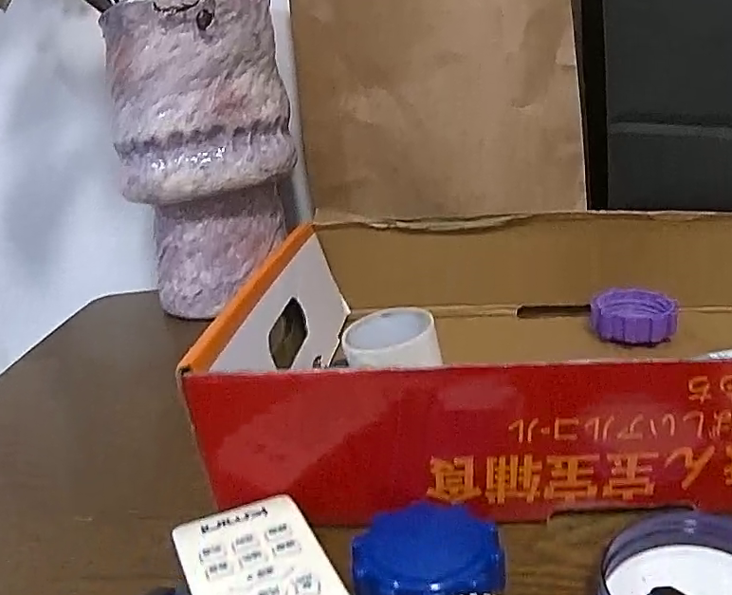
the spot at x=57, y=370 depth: 0.469m.
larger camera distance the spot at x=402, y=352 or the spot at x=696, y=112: The spot at x=696, y=112.
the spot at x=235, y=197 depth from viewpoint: 0.503m.
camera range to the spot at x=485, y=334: 0.440m.
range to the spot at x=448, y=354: 0.419m.
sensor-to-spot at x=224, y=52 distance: 0.457m.
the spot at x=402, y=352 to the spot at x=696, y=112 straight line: 0.267m.
